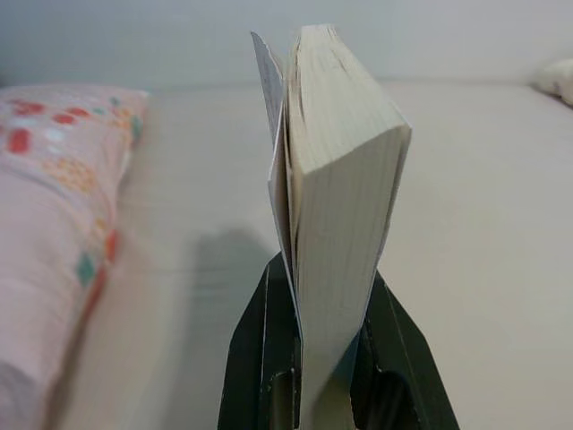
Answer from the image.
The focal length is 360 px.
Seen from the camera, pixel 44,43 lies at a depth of 79.0cm.
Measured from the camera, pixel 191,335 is 30.7cm away.
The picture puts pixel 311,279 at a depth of 6.2cm.
